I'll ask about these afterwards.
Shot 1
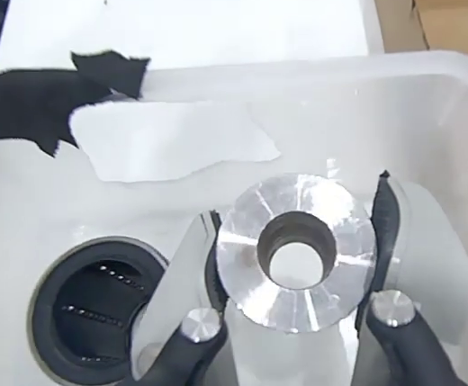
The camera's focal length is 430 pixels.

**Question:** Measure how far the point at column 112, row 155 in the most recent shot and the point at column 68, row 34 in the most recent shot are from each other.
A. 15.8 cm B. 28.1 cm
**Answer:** A.

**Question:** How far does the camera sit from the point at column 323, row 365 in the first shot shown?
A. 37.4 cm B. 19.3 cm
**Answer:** B.

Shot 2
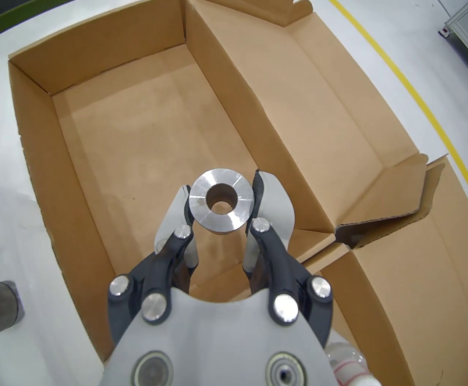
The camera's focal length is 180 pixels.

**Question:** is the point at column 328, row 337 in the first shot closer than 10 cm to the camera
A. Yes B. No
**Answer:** B.

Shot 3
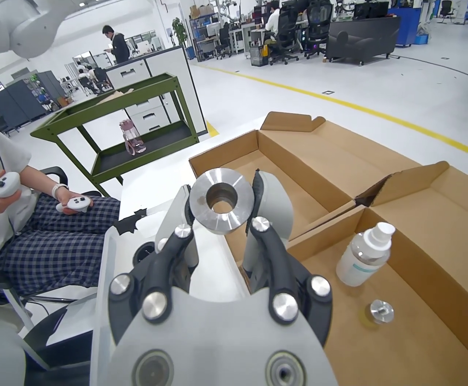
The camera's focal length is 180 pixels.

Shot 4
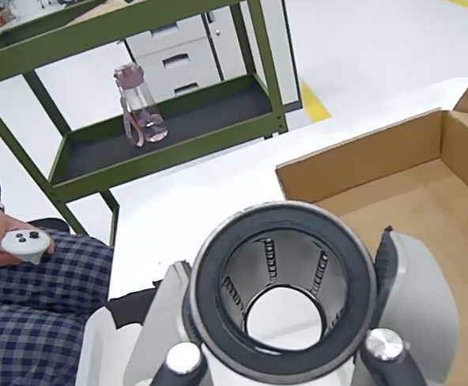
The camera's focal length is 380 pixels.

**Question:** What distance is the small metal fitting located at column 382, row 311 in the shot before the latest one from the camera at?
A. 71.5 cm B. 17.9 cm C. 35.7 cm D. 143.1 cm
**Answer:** B.

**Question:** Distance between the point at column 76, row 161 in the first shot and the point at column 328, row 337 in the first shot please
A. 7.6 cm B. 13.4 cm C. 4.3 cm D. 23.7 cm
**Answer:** B.

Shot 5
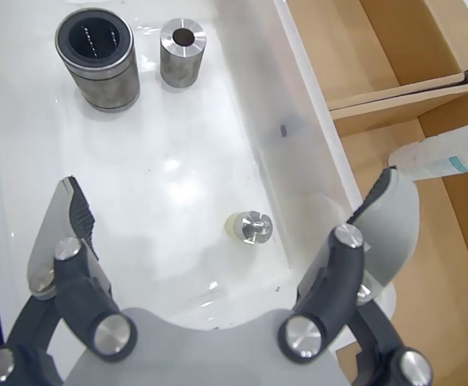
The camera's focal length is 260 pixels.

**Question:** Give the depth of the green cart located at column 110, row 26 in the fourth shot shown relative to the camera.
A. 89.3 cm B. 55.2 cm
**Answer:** A.

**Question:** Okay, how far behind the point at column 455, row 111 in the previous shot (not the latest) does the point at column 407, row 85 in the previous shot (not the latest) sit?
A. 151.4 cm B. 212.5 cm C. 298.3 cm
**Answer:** A.

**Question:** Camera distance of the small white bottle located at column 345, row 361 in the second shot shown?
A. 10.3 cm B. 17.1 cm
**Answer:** A.

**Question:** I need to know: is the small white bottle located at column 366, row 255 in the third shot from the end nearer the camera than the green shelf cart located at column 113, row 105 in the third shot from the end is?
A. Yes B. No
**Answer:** A.

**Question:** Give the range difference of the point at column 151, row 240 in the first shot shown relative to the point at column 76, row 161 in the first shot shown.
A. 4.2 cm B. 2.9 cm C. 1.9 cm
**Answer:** A.

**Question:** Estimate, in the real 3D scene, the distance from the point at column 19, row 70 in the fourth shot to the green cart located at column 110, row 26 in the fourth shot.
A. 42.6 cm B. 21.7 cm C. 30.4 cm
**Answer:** B.

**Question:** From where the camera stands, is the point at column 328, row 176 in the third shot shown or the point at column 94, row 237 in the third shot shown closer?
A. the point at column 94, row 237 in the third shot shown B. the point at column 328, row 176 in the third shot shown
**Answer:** B.

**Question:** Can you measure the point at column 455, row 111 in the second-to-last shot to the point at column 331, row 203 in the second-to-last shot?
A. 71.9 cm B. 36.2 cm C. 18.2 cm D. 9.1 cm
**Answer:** C.

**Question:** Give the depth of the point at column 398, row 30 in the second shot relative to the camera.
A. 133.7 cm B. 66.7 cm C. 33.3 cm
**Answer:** A.

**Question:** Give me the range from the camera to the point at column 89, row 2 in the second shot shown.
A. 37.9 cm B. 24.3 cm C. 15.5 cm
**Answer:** B.

